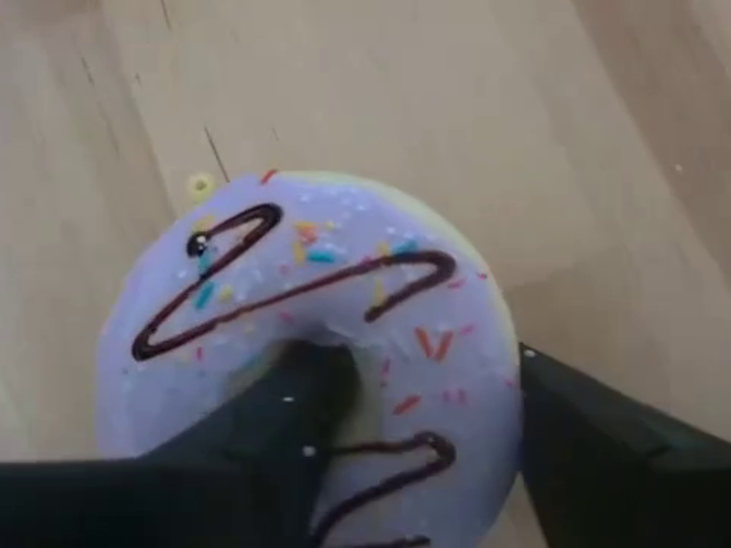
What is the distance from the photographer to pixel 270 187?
0.086m

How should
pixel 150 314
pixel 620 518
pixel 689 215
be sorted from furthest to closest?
1. pixel 689 215
2. pixel 150 314
3. pixel 620 518

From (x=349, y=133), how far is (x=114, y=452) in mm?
82

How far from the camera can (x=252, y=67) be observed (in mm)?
121

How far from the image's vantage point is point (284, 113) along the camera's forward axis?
4.69 inches

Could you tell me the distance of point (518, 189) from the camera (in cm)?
11.6

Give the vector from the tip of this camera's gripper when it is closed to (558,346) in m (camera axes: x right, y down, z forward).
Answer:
(0.031, -0.003, 0.003)

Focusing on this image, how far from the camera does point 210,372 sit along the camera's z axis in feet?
0.273

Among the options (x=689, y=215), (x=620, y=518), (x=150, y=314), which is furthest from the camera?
(x=689, y=215)

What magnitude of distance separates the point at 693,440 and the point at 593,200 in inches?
2.60

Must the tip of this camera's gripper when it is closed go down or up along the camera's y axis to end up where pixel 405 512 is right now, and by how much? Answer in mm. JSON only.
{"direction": "down", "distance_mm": 20}

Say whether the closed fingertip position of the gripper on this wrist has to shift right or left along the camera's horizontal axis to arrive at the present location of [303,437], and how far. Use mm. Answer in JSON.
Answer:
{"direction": "left", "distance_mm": 22}

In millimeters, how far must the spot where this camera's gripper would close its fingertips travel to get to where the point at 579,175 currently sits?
57

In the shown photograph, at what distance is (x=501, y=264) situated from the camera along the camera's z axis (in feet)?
0.373

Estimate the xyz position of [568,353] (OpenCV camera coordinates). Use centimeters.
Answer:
(4.6, 1.8, 11.1)

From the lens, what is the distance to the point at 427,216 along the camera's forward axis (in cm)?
8.7

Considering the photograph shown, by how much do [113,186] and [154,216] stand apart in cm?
1.3

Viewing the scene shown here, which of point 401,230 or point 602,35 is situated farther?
point 602,35

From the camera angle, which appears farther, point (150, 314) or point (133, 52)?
point (133, 52)

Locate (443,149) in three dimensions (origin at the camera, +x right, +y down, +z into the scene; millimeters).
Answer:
(19, -29, 117)

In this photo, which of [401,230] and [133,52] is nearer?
[401,230]

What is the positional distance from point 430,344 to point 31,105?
0.366ft

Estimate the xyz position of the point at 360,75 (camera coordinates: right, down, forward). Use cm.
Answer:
(-0.1, -4.8, 12.0)

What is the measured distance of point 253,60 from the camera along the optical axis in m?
0.121

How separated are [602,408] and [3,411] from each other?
123mm

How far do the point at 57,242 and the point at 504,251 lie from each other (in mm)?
104

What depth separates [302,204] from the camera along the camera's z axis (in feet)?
0.279
